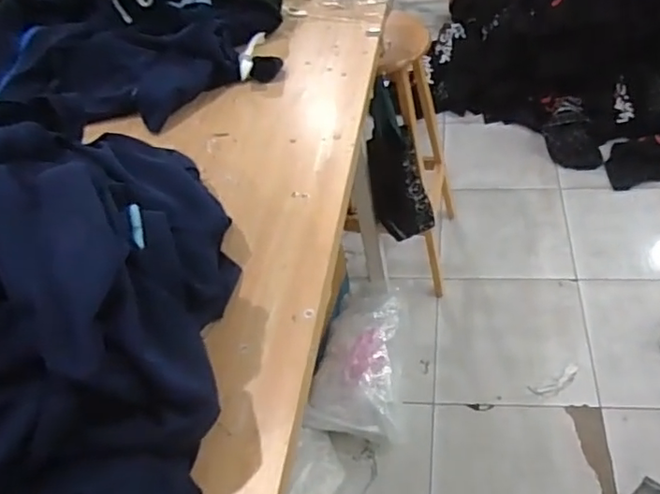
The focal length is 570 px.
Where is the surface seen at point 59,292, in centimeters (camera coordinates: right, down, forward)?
(-20.6, 3.5, 48.0)

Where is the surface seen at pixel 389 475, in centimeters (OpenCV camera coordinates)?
(13.9, 51.2, 126.8)

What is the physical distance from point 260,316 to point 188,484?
18.3 centimetres

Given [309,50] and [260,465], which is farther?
[309,50]

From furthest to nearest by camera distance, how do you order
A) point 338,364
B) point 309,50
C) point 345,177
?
point 338,364, point 309,50, point 345,177

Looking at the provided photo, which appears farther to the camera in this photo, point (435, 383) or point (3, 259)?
point (435, 383)

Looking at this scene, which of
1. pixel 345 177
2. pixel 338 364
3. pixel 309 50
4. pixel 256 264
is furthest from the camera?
pixel 338 364

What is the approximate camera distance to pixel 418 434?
4.284 ft

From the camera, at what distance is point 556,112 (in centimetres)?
185.3

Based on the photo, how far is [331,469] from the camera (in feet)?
4.15

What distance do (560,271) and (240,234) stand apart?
1.16 m

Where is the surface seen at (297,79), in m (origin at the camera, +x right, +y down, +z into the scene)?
(-0.050, -0.282, 0.969)

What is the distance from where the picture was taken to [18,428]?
0.46 metres

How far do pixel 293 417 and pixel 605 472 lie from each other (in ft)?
3.14

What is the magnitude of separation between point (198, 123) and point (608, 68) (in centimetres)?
161.3

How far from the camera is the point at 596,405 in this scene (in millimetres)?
1285

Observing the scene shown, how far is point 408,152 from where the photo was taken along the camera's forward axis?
117.6 cm

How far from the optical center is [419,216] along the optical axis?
124.9 centimetres

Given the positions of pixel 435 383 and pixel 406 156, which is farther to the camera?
pixel 435 383

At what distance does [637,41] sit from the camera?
1.81 metres

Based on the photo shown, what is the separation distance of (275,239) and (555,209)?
49.62 inches

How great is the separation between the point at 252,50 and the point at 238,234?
398 millimetres

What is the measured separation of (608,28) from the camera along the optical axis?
6.072ft
